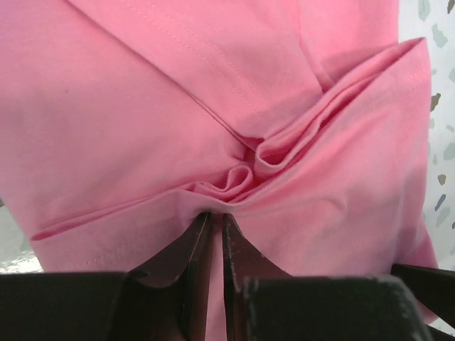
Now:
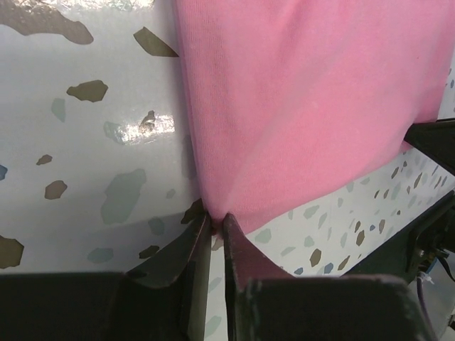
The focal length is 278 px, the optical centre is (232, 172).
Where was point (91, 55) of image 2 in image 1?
out of view
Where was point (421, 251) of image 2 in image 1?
out of view
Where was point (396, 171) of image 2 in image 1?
out of view
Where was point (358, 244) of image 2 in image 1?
out of view
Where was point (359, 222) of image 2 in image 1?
out of view
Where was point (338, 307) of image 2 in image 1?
on the gripper
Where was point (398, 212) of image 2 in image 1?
out of view
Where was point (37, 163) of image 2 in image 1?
out of view
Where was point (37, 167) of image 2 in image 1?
out of view
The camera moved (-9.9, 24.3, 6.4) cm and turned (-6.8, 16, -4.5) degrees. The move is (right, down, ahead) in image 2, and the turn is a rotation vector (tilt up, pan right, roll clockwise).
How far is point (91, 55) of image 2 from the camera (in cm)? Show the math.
In image 1: out of view, so can't triangulate
Depth ~ 9.8 cm
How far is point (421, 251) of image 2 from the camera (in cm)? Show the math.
In image 1: out of view, so can't triangulate
Depth ~ 37.6 cm
